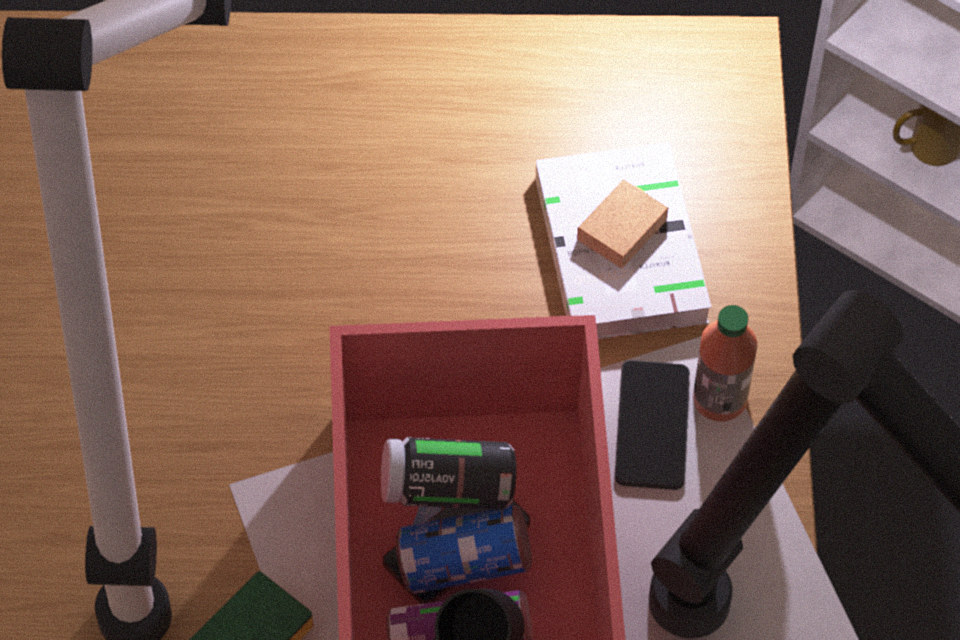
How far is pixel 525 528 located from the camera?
2636 mm

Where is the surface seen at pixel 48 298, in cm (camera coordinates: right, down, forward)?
(-45.5, -2.3, 284.6)

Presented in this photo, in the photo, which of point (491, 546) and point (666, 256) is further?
point (666, 256)

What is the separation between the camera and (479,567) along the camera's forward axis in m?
2.598

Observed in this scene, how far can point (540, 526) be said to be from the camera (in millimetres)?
2702

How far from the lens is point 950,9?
3623 millimetres

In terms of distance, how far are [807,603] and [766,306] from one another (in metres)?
0.349

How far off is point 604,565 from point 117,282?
66.1cm

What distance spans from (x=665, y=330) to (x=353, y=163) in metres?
0.395

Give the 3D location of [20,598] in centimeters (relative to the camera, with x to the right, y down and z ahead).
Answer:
(-45.2, 27.4, 265.8)

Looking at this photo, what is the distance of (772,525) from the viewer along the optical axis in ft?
8.888

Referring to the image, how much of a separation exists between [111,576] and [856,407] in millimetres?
1546

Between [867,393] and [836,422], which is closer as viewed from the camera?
[867,393]

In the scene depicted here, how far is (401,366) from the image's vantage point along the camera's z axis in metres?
2.680

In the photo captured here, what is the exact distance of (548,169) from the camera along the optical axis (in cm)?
290.2

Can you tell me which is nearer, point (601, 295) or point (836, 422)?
point (601, 295)

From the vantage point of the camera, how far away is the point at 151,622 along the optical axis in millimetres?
2607
